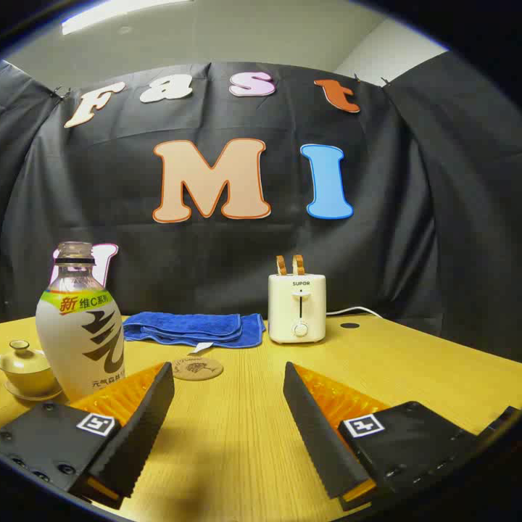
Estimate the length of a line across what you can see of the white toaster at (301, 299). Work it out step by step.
Actual size: about 11.2 cm
Edges: (268, 299), (326, 299)
Apparent size = 326 - 268 = 58 px
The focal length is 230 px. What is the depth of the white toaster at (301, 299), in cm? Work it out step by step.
Distance = focal length * actual size / apparent size = 230 * 11.2 / 58 = 44.4 cm
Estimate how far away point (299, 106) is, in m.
0.60
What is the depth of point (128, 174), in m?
0.66
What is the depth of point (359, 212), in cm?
58.5
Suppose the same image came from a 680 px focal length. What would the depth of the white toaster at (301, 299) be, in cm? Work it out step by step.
Distance = focal length * actual size / apparent size = 680 * 11.2 / 58 = 131.3 cm
